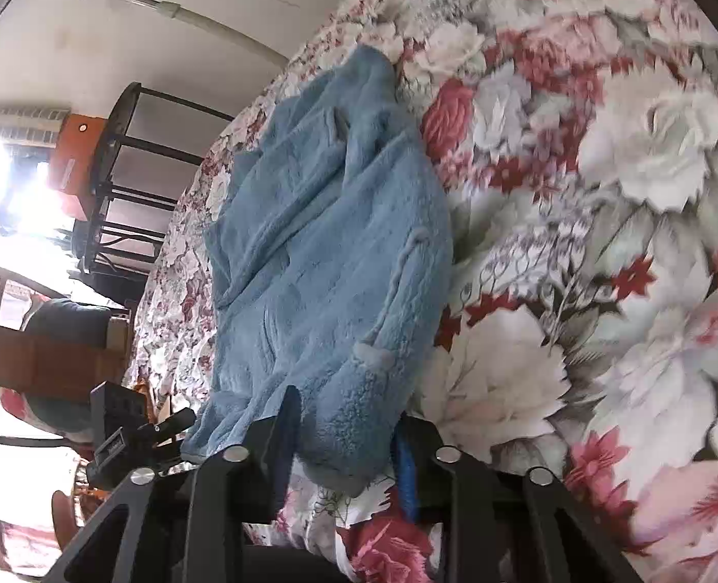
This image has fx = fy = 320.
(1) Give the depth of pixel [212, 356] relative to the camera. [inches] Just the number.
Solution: 17.2
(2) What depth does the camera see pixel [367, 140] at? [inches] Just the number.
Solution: 8.6
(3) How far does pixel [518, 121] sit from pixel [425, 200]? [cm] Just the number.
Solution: 7.6
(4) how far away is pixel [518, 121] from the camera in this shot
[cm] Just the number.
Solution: 14.6
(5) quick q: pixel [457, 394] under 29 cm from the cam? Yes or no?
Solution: yes
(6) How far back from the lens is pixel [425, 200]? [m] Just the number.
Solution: 0.167
